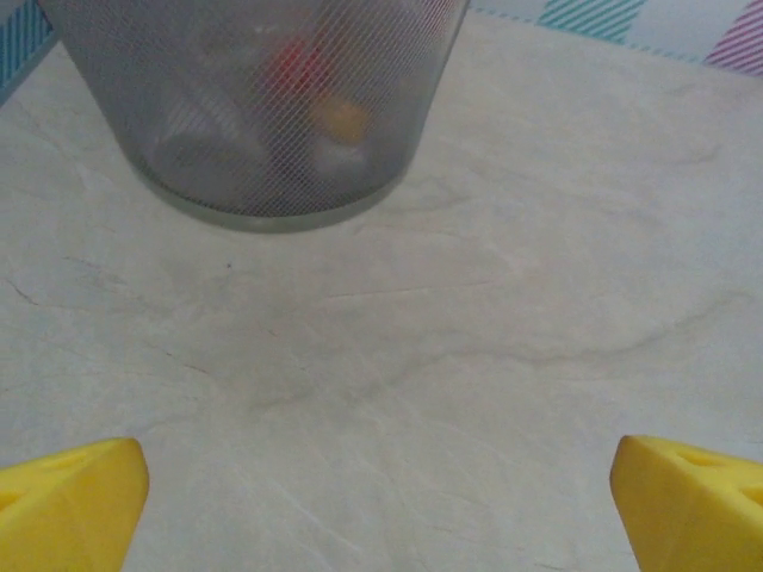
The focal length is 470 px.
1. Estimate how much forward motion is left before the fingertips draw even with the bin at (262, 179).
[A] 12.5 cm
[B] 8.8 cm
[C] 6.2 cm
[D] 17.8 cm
D
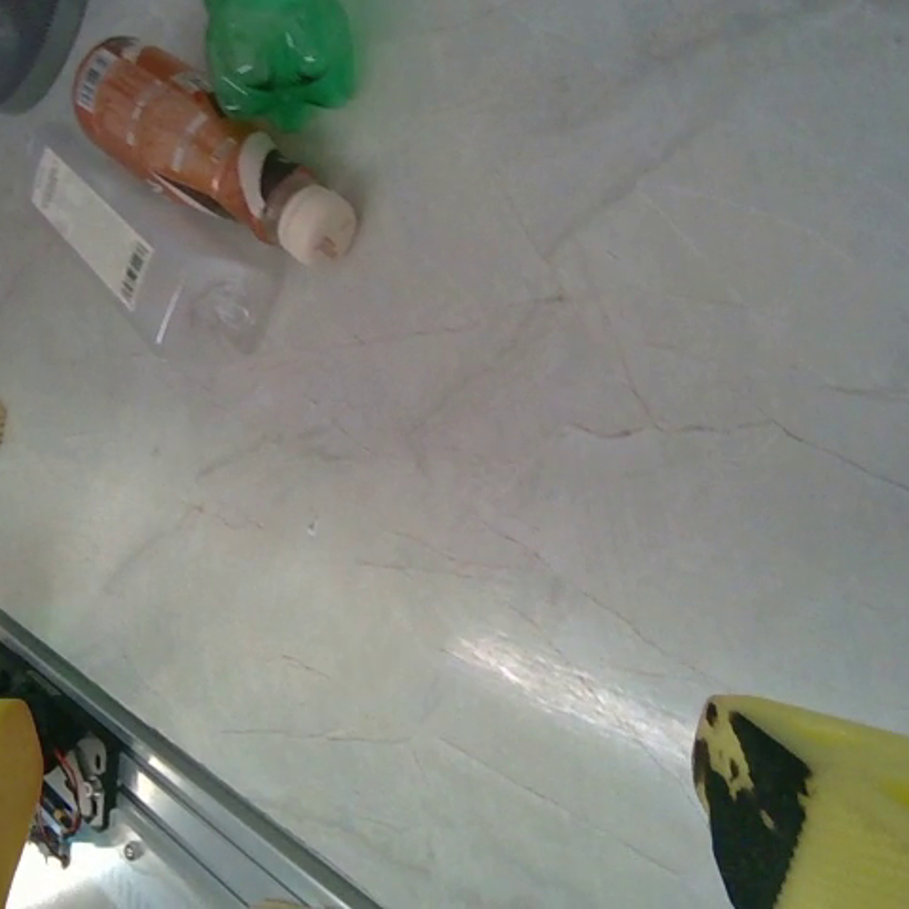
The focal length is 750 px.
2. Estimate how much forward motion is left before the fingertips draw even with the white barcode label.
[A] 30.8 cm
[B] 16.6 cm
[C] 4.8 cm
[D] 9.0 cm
A
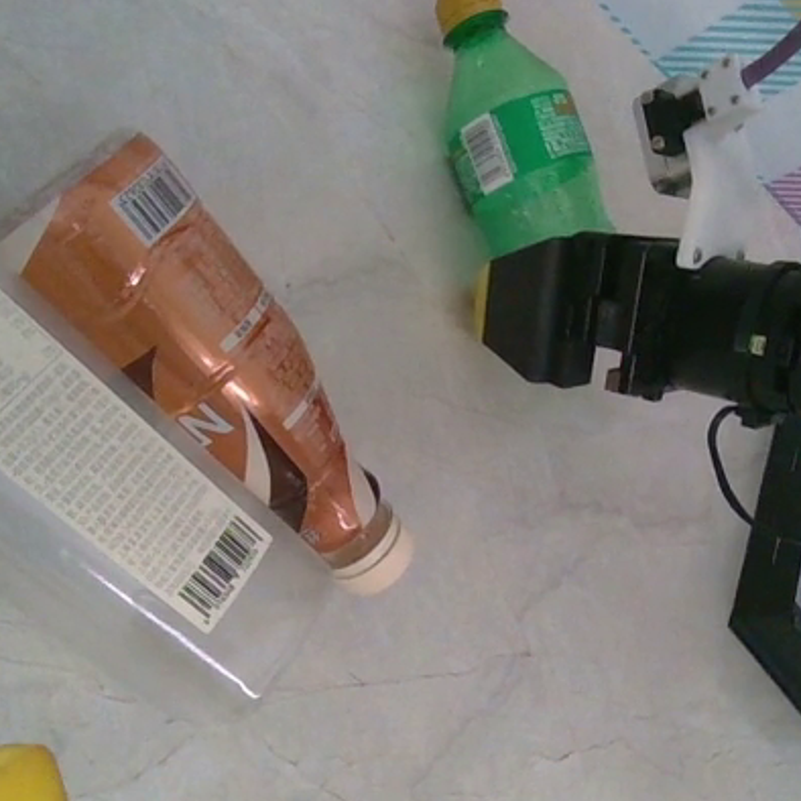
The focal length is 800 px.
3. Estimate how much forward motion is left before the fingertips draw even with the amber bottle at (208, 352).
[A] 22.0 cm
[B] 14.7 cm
B
